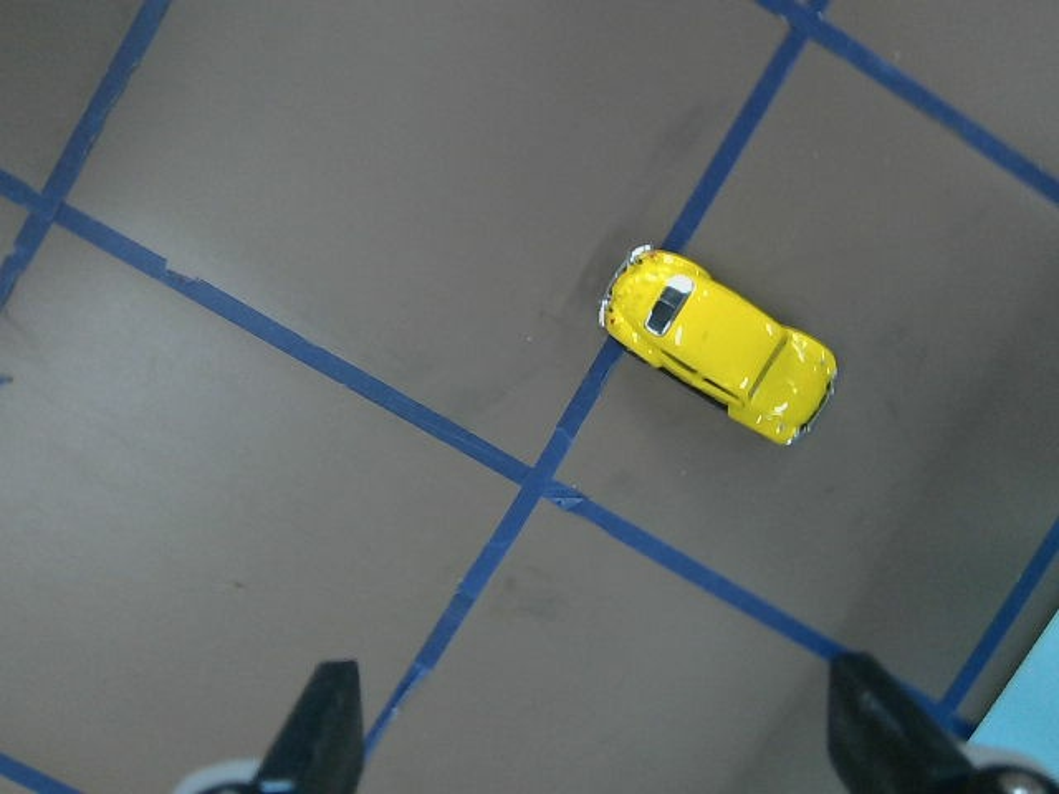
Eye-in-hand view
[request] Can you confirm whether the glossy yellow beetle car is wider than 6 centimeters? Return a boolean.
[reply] False
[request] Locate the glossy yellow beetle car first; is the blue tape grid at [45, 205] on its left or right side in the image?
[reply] Left
